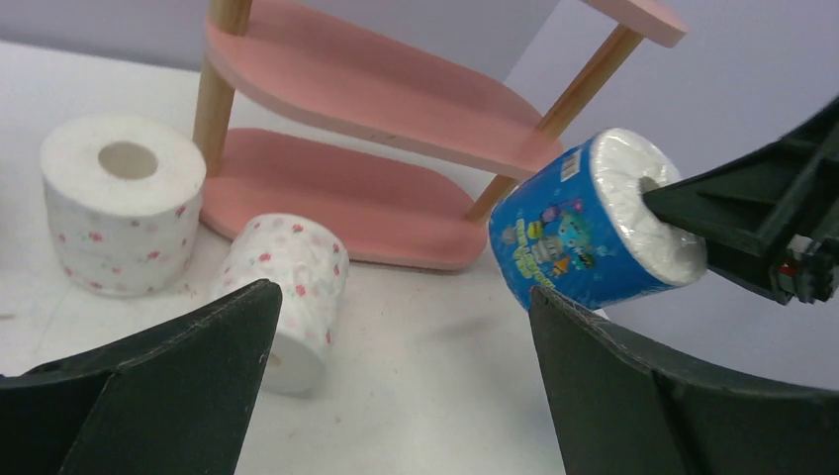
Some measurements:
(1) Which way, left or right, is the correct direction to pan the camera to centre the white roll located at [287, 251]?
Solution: left
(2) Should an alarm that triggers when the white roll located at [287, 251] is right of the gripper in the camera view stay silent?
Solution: yes
